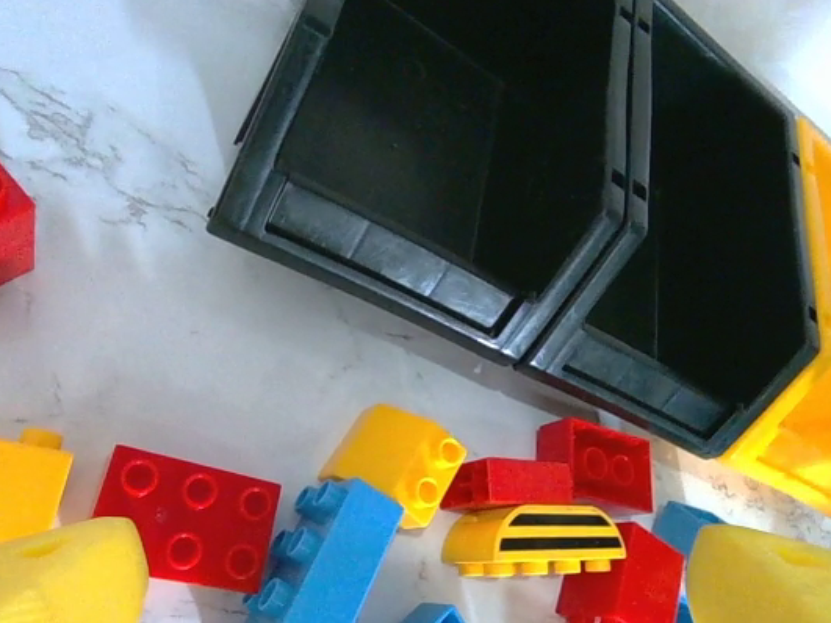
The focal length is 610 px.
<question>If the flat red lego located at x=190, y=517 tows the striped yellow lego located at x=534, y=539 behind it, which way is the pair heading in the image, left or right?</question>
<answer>Left</answer>
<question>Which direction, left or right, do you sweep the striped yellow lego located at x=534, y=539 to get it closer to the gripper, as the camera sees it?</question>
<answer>Left</answer>
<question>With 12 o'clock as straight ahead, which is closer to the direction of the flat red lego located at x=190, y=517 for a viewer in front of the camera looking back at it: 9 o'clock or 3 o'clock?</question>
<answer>3 o'clock</answer>
